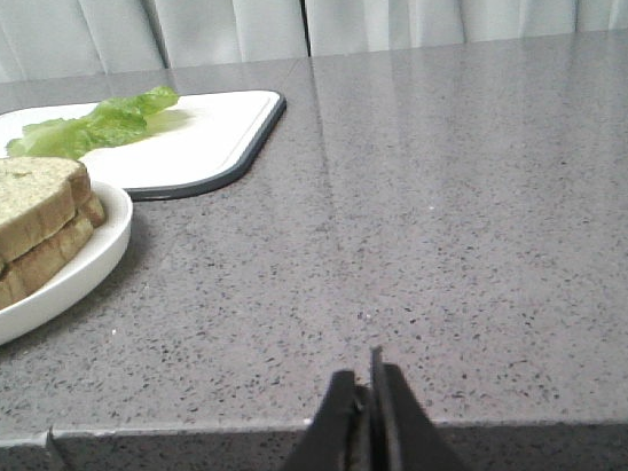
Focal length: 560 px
Would turning the camera right reduce the error in centring the bread at <48, 212>?
a. no b. yes
a. no
Which half of the photo could you skip when looking for the bread at <48, 212>, left or right?
a. left b. right
b. right
